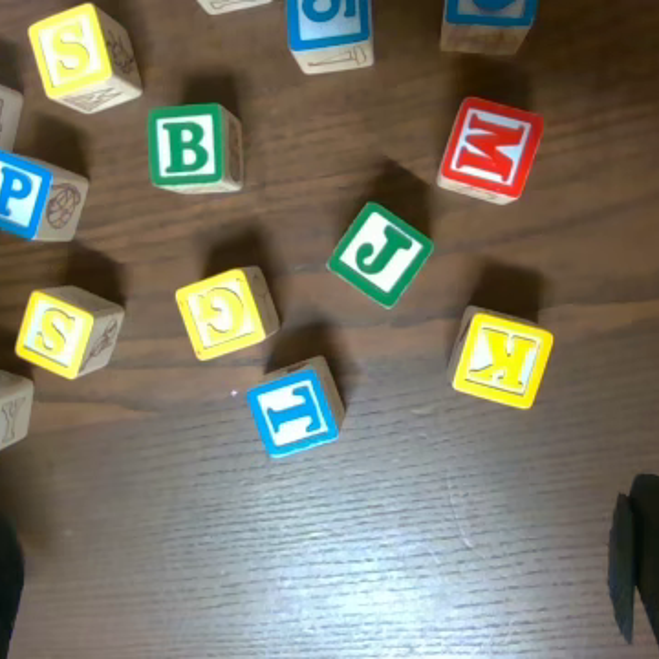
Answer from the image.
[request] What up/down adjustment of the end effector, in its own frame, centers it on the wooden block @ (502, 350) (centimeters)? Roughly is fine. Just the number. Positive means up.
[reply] -3
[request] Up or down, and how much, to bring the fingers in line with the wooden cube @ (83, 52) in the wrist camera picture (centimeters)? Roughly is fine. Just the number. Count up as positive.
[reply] 7
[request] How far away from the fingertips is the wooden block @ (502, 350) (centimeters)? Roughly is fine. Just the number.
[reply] 15
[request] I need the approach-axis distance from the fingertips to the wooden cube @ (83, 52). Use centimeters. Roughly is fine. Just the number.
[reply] 18
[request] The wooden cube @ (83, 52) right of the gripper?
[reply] no
